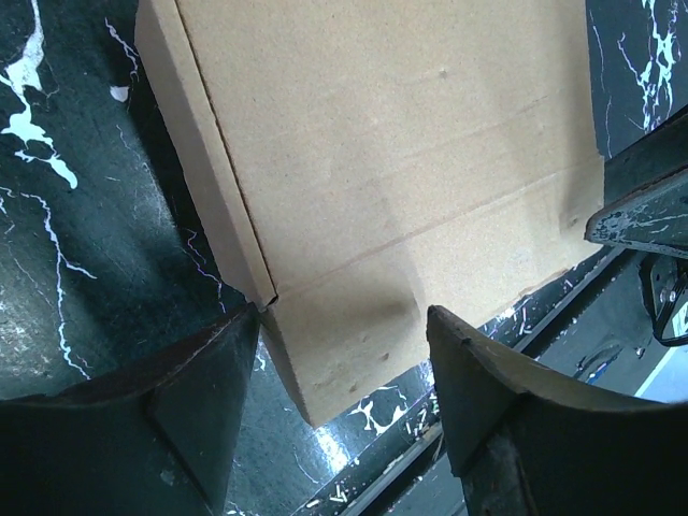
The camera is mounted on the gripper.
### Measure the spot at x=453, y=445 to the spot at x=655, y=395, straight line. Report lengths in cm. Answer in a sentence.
The spot at x=453, y=445 and the spot at x=655, y=395 sit about 38.8 centimetres from each other.

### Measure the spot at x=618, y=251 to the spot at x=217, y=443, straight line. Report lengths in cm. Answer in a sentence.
The spot at x=618, y=251 and the spot at x=217, y=443 sit about 36.2 centimetres from each other.

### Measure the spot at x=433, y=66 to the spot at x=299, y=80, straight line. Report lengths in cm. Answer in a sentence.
The spot at x=433, y=66 and the spot at x=299, y=80 sit about 5.3 centimetres from each other.

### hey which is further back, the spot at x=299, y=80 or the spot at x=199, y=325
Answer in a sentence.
Seen from the camera, of the spot at x=299, y=80 and the spot at x=199, y=325 the further one is the spot at x=199, y=325.

